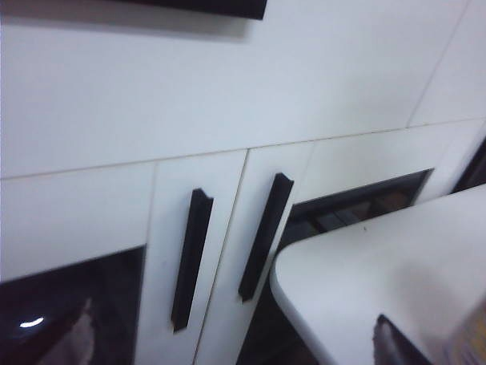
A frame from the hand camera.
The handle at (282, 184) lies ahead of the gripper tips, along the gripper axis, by 0.197 metres.
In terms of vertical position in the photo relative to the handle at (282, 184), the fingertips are further down.
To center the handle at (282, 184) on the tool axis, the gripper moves 0.024 metres right and 0.076 metres down.
